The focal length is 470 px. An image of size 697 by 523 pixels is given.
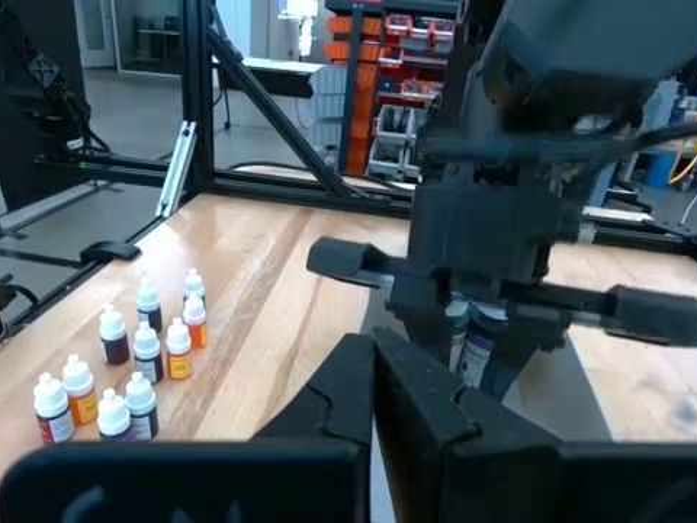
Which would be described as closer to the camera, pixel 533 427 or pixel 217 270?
pixel 533 427

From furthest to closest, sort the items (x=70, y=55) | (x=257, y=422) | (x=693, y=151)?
(x=70, y=55) > (x=693, y=151) > (x=257, y=422)

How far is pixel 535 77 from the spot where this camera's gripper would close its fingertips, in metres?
0.118

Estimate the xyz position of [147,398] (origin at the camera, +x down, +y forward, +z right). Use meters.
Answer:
(0.085, 0.283, -0.125)

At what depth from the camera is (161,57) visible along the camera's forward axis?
5.001 m

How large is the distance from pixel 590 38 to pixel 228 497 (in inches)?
7.22

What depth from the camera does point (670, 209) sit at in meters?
3.169

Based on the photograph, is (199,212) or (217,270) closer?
(217,270)

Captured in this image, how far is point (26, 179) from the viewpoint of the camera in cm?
247.1

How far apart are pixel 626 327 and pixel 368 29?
237.6 centimetres

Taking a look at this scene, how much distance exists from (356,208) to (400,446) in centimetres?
63.3

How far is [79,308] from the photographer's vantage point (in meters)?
0.415

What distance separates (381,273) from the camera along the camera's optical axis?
0.262 meters

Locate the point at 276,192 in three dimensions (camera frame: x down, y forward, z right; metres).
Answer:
(-0.104, 0.709, -0.110)

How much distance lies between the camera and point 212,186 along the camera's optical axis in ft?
2.341

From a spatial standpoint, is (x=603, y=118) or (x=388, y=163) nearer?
(x=603, y=118)

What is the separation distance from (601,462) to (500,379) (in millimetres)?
217

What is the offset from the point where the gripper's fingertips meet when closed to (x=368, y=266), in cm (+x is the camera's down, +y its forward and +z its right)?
(-1.6, 14.8, 0.5)

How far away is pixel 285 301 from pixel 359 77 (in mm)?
2170

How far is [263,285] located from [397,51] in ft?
6.516

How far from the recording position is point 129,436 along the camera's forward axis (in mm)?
283

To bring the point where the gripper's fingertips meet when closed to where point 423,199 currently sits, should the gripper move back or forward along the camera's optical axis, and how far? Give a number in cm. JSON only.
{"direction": "forward", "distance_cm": 8.8}

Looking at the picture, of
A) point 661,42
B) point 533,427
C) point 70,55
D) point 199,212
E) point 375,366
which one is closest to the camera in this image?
point 533,427

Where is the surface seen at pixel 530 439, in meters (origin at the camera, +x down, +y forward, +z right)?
(0.022, 0.059, 0.022)

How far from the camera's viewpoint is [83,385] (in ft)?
0.958

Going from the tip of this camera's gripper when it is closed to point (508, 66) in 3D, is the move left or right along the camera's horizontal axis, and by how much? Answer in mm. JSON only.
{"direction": "right", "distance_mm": 54}

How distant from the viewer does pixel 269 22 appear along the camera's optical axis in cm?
440.2
